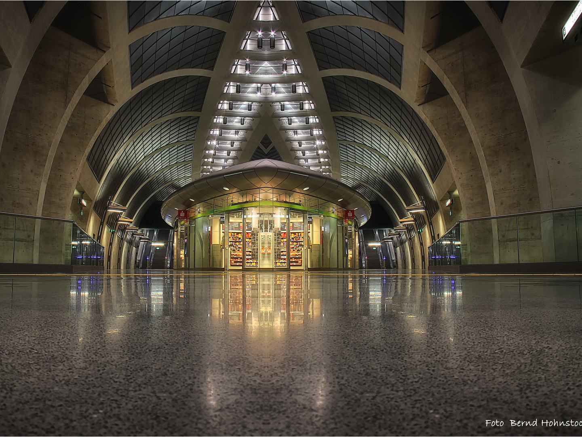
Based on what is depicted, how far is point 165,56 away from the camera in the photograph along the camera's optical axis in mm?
25282

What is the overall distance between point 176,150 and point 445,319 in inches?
1764

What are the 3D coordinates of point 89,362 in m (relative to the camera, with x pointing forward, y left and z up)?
(0.95, 0.47, -0.34)

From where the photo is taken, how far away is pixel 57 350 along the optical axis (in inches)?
42.6

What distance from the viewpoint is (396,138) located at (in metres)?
33.2

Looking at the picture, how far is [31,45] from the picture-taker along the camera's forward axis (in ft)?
45.5

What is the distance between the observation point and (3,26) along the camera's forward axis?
12.0 meters

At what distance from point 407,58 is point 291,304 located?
72.6 feet

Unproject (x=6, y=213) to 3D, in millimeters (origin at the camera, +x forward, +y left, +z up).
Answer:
(12871, 9015, 174)

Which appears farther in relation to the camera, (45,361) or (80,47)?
(80,47)

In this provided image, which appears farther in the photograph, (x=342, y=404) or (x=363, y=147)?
(x=363, y=147)

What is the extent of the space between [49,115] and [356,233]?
23219 millimetres

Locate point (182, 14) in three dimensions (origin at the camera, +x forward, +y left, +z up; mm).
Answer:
(22687, 6121, 11527)

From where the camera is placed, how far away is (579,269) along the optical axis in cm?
1113

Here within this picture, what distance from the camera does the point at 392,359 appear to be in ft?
3.17

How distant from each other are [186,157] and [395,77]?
29154 millimetres

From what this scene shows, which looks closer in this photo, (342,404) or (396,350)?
(342,404)

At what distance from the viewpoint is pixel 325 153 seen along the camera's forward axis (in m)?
47.8

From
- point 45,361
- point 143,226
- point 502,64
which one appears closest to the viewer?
point 45,361

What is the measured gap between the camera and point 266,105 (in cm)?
3858

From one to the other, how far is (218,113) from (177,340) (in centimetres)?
3863

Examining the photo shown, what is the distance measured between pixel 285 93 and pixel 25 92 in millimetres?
23071

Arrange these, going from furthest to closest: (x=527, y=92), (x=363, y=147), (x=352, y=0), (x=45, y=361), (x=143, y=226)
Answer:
(x=143, y=226) > (x=363, y=147) > (x=352, y=0) > (x=527, y=92) > (x=45, y=361)
